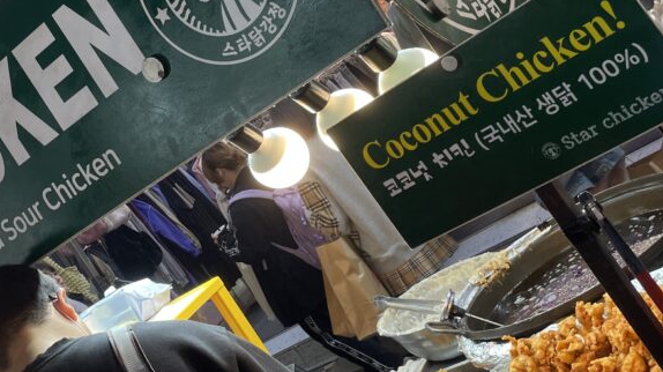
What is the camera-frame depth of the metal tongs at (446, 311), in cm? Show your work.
Edges: (380, 295), (498, 327)
Real size across the view ≈ 36.0 cm
Size in pixels = √((498 - 380)² + (327 - 295)²) = 122 px
Focal length ≈ 990 px
Depth = focal length · real size / size in pixels = 990 · 36.0 / 122 = 292.1 cm
